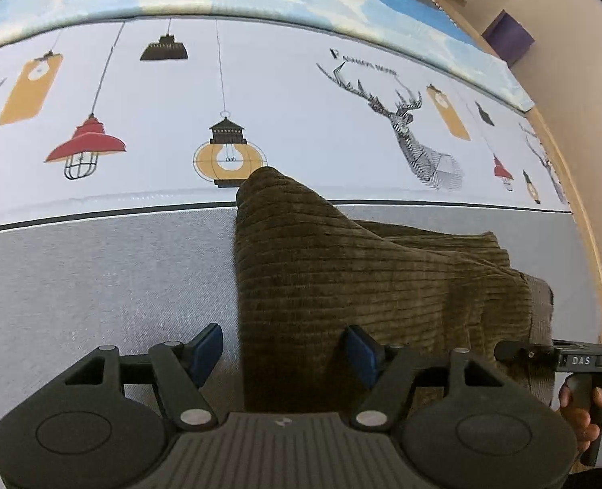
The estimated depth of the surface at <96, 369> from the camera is 76 mm.
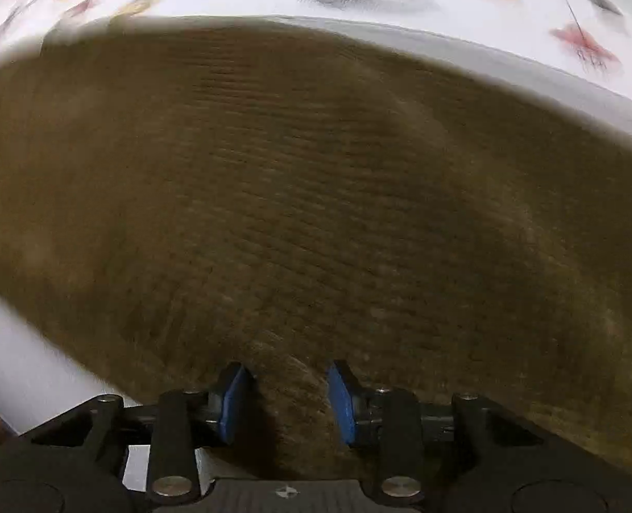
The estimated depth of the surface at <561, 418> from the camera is 141 mm.
